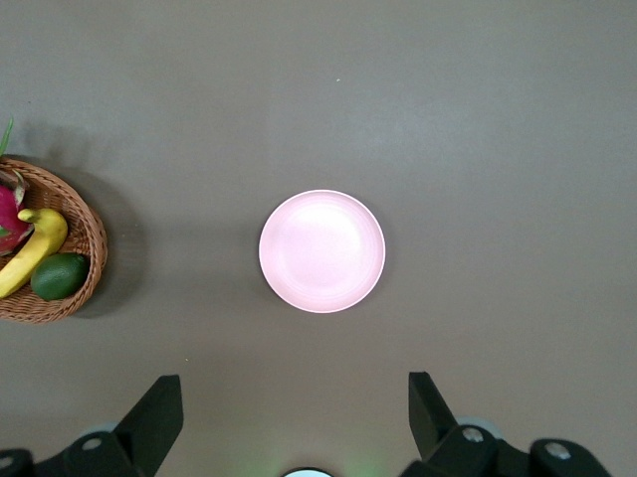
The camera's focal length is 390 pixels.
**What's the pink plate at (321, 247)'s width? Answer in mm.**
197

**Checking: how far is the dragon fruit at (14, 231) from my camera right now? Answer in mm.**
562

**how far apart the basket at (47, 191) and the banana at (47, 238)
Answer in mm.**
81

